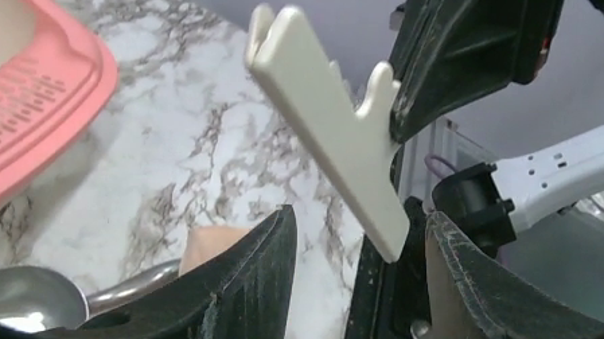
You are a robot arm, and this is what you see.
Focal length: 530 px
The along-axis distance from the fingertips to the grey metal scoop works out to 3.1 inches.
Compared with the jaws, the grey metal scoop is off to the left.
